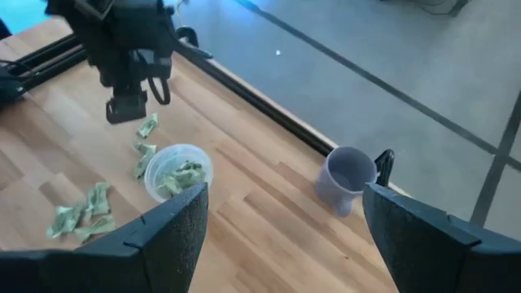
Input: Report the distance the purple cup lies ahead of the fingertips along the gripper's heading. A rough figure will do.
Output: 35 cm
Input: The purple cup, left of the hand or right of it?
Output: right
